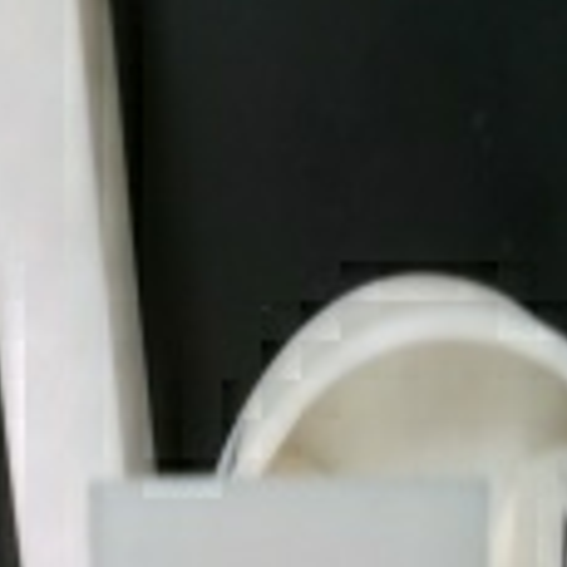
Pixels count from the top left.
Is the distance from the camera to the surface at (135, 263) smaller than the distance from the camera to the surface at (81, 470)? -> no
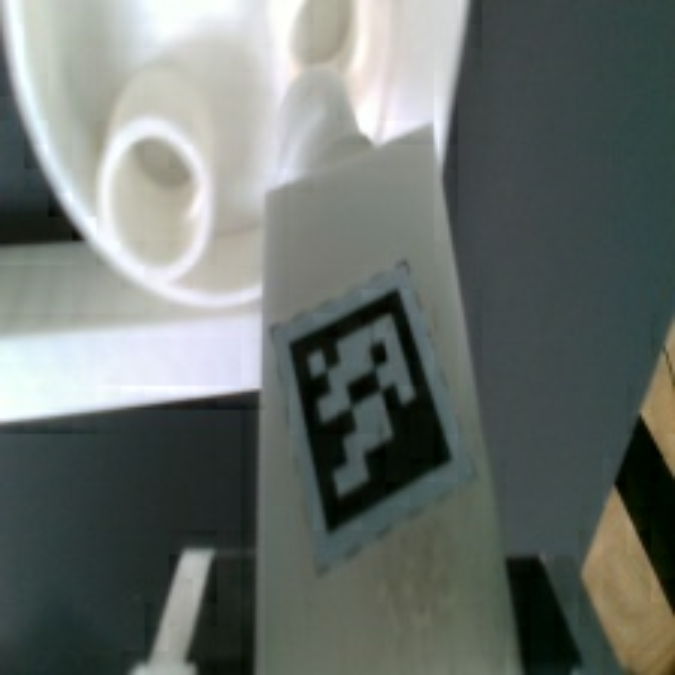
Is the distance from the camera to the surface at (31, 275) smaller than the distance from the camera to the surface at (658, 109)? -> yes
